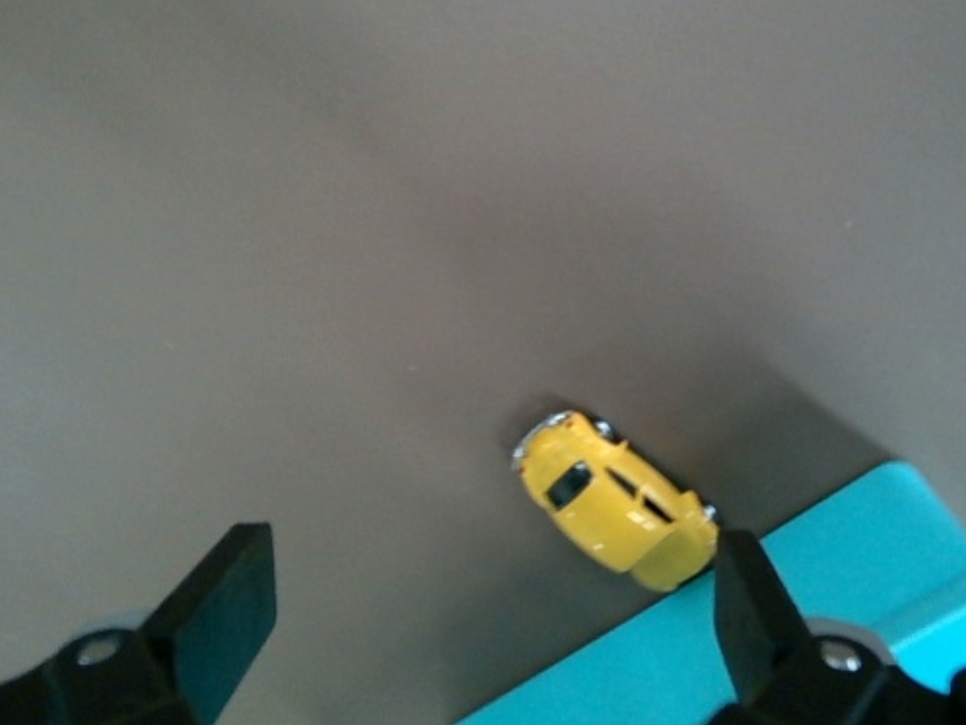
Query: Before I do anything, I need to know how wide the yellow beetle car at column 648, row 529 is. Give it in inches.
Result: Roughly 1.9 inches.
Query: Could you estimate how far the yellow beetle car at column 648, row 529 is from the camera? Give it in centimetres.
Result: Roughly 32.8 centimetres.
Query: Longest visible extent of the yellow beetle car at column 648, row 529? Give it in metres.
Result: Roughly 0.106 metres.
